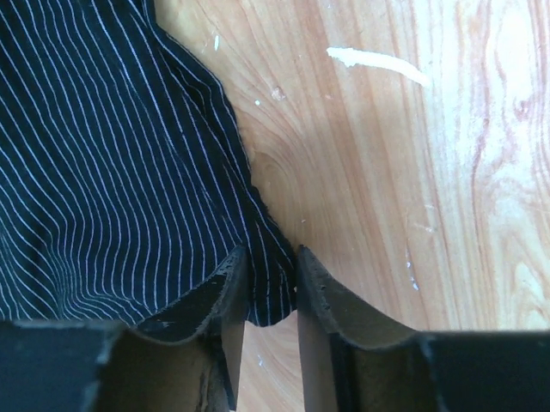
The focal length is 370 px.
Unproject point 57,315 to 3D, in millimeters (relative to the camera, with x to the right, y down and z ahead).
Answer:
(-115, 58, 194)

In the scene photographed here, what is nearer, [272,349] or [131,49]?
[131,49]

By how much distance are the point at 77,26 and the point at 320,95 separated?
9.3 centimetres

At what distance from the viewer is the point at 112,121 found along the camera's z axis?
149 millimetres

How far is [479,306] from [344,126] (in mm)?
84

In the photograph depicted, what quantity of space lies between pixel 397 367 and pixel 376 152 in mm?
96

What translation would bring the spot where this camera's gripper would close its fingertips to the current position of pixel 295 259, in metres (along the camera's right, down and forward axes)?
(0.009, 0.003, 0.001)

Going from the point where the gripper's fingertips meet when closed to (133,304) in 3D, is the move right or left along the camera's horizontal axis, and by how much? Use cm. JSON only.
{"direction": "left", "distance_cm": 6.5}

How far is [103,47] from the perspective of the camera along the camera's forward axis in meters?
0.14

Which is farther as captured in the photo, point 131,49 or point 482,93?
point 131,49

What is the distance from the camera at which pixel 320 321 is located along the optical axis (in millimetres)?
81

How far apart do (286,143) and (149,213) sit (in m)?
0.07

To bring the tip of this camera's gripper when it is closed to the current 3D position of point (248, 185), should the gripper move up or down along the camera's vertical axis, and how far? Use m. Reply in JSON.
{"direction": "up", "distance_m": 0.027}

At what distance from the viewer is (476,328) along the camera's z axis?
141mm

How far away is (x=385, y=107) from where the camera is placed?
12.2 cm

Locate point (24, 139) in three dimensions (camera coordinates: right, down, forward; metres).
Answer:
(-0.109, -0.029, 0.160)

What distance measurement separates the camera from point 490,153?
11.7 cm

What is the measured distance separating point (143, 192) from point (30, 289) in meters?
0.09

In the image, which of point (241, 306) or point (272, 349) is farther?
point (272, 349)

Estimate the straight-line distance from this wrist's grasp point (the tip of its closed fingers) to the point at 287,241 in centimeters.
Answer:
0.7

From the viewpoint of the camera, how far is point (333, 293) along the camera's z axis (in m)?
0.10

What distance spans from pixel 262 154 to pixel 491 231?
0.09 meters

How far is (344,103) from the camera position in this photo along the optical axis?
0.411 feet

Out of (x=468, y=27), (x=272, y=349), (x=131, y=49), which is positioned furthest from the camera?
(x=272, y=349)

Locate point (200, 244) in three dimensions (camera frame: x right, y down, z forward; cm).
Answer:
(-3.2, 1.6, 15.8)

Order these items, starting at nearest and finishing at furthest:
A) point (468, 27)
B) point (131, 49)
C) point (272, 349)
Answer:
point (468, 27)
point (131, 49)
point (272, 349)

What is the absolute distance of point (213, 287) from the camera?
0.10m
